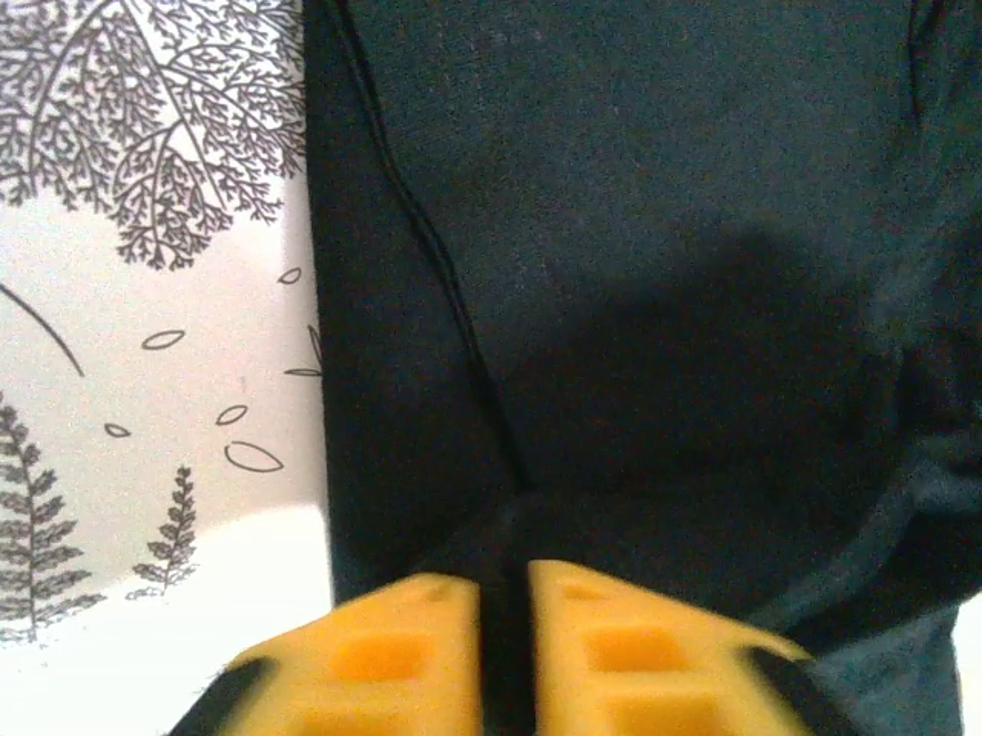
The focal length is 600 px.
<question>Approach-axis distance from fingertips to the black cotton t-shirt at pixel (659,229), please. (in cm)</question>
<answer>I'd say 7.3 cm.</answer>
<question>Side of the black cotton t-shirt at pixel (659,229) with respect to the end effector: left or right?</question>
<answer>Right, judging by the image.</answer>
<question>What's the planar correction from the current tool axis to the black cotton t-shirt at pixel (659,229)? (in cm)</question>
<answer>You'd move 3.7 cm to the right and 4.0 cm up.</answer>
